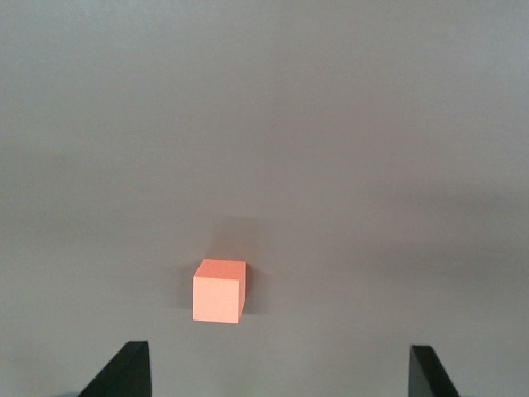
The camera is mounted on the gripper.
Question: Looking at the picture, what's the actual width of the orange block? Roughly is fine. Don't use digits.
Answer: seven centimetres

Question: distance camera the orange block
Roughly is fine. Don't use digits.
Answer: fifty-six centimetres

